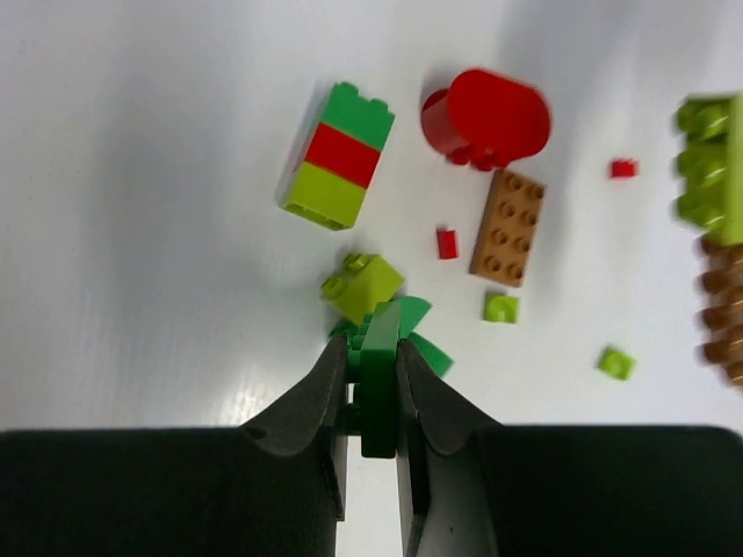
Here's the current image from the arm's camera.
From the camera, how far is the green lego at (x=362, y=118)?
The depth of the green lego at (x=362, y=118) is 8.1 inches.
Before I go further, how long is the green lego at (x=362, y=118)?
At full length, the green lego at (x=362, y=118) measures close to 1.2 inches.
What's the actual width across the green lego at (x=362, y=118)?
The green lego at (x=362, y=118) measures 0.7 inches across.
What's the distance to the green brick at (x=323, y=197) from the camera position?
The green brick at (x=323, y=197) is at a depth of 8.0 inches.
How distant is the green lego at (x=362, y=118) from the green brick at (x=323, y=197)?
A straight line from the green brick at (x=323, y=197) to the green lego at (x=362, y=118) would be 1.6 inches long.
